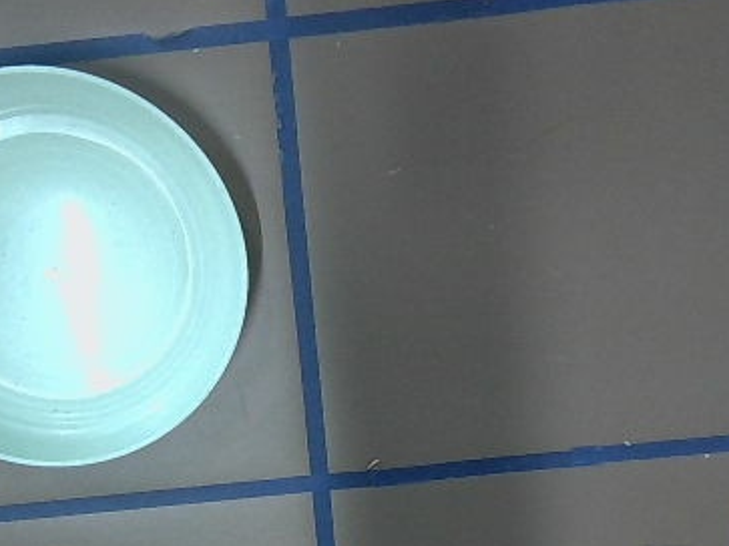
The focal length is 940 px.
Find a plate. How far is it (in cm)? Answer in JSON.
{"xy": [43, 247], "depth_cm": 47.1}
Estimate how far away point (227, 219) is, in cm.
45.5
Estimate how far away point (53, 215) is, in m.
0.467
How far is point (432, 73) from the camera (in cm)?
45.4
